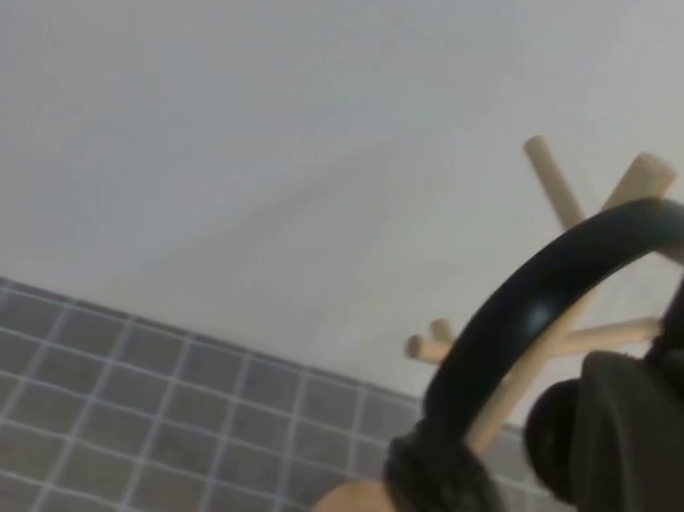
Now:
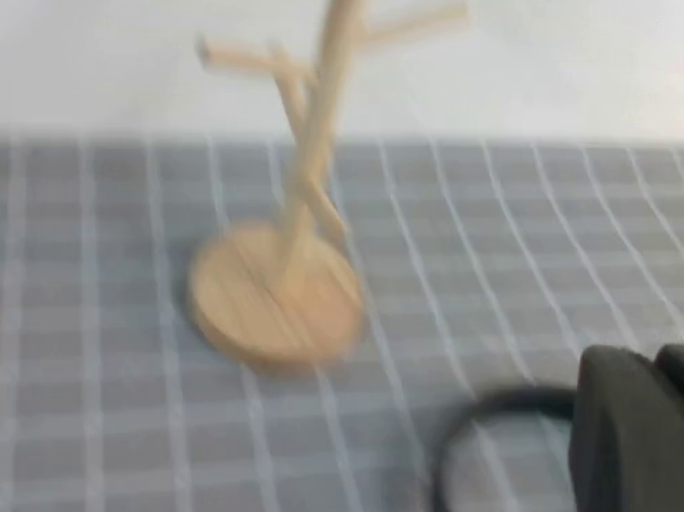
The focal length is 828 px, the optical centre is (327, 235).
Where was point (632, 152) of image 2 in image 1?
out of view
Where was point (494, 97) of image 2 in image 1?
hidden
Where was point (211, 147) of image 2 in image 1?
[362, 392]
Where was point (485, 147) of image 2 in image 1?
hidden
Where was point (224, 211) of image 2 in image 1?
[354, 456]
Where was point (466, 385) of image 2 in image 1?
out of view
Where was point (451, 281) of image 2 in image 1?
out of view
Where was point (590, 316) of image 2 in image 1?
out of view
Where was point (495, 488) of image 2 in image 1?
out of view
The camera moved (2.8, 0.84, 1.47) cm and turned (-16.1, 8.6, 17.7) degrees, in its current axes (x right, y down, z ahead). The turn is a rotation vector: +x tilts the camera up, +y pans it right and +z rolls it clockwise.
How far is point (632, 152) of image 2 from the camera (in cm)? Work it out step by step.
In image 1: out of view, so can't triangulate
Depth by eye ≈ 81.4 cm
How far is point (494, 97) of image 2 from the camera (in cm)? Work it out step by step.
In image 1: hidden, so can't triangulate
Depth by eye ≈ 72.3 cm
